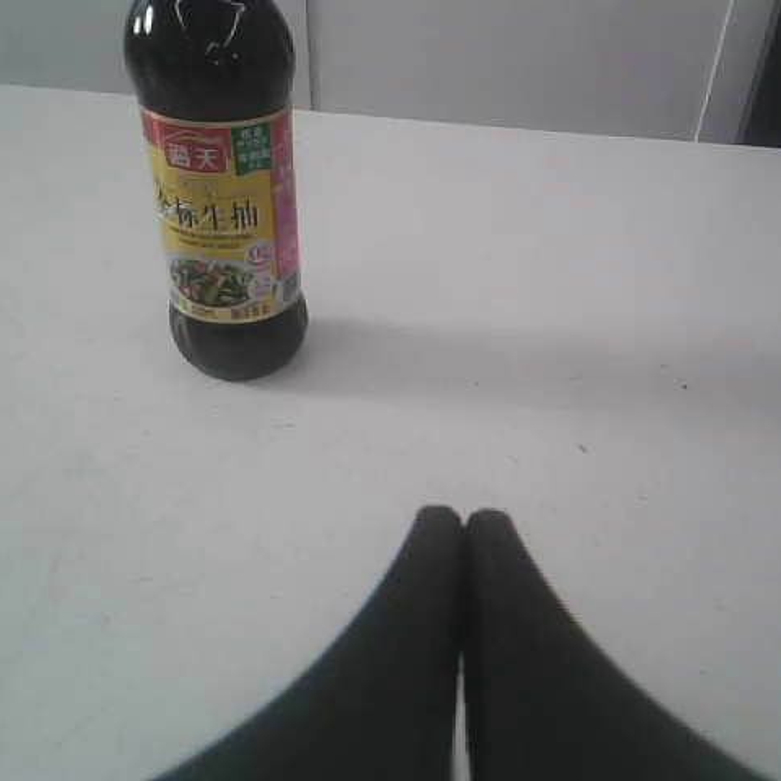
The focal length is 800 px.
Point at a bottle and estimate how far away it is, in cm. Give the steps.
Location: (217, 196)
Edge pixels: (155, 192), (295, 185)
Span in the image = √((295 − 155)² + (192 − 185)²) = 140 px
Physical span ≈ 5.8 cm
Depth = focal length × physical span / span in the image = 800 × 5.8 / 140 = 33.1 cm
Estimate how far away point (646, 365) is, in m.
0.425
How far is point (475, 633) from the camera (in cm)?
9.0
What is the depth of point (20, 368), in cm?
40.0
